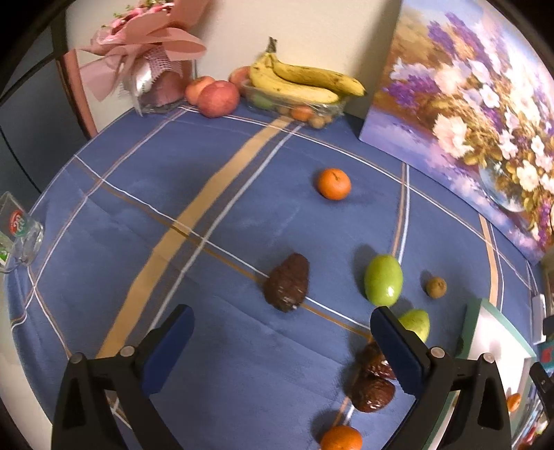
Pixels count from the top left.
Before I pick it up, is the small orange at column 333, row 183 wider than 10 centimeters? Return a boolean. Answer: false
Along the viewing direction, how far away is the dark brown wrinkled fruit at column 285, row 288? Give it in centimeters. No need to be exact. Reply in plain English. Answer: The depth of the dark brown wrinkled fruit at column 285, row 288 is 17 centimeters.
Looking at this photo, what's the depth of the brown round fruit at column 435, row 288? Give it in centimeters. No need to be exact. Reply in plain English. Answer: The brown round fruit at column 435, row 288 is at a depth of 19 centimeters.
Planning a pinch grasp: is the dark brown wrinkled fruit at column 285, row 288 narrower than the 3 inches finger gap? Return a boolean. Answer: true
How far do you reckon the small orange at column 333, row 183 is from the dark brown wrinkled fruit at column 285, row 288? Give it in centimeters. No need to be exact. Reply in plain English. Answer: The distance from the small orange at column 333, row 183 to the dark brown wrinkled fruit at column 285, row 288 is 13 centimeters.
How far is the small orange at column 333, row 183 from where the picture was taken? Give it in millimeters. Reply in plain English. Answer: From the lens, the small orange at column 333, row 183 is about 230 millimeters away.
